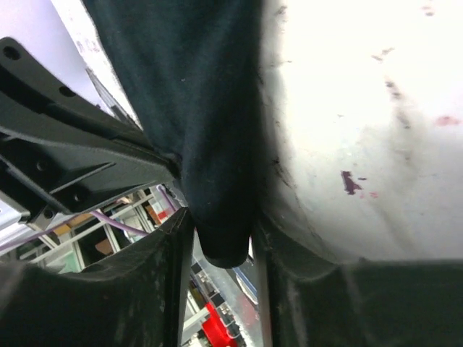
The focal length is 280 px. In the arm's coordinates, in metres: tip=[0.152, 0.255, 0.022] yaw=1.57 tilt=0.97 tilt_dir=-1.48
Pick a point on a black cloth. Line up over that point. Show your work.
Black cloth: pixel (184, 56)
Where the gripper would land: (246, 198)
Error right in the picture: about -0.007 m
Error up in the picture: about 0.087 m
Picture right, in the arm's axes = (cos(yaw), sin(yaw)) = (cos(1.57), sin(1.57)) = (0.001, 1.000)
Picture up, in the arm's axes = (-sin(yaw), cos(yaw)) = (-1.000, 0.001)
Move = error right * picture right + error up * picture up = -0.007 * (0.001, 1.000) + 0.087 * (-1.000, 0.001) = (-0.087, -0.007) m
New position = tip + move = (0.152, 0.255) + (-0.087, -0.007) = (0.065, 0.248) m
Length of the move = sqrt((-0.087)^2 + (-0.007)^2) = 0.087 m
Already lined up (within 0.02 m)? 0.087 >= 0.02, so no
